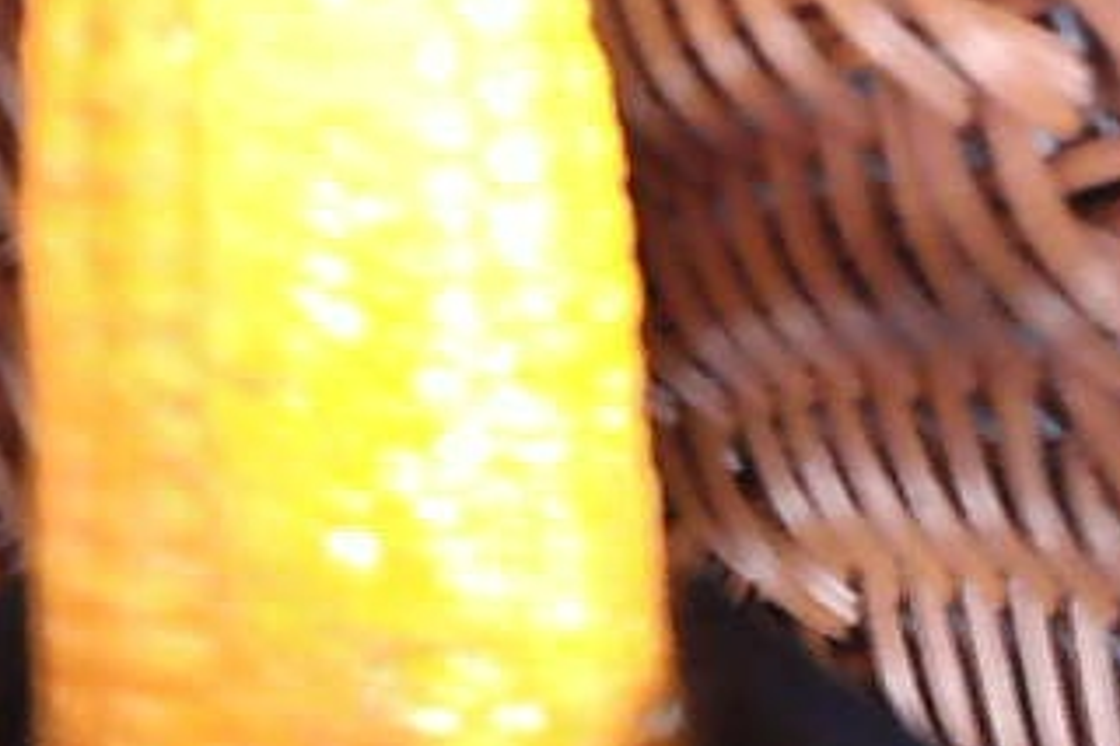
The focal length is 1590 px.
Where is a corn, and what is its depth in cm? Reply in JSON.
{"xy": [358, 719], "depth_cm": 8.9}
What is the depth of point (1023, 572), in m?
0.123
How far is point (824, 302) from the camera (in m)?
0.122
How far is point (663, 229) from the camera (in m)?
0.130
